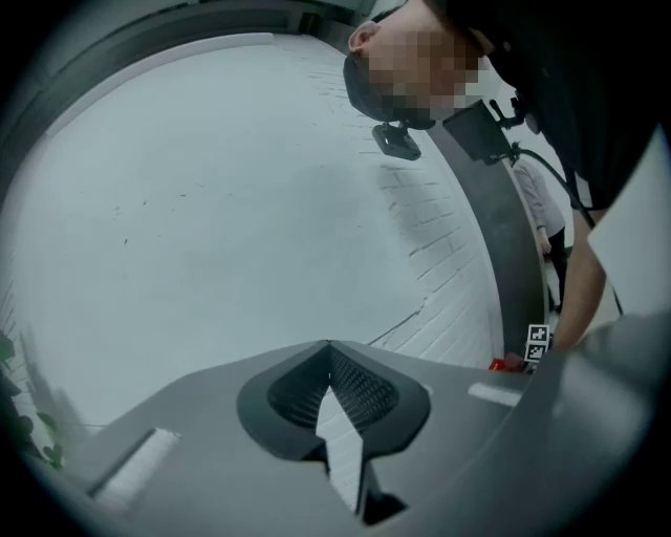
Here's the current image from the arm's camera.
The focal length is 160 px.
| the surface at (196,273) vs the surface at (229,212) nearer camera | surface at (196,273) |
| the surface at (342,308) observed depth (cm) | 30 |
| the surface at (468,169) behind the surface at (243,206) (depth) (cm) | 23 |
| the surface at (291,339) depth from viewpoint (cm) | 26 |
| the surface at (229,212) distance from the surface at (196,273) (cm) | 12 |
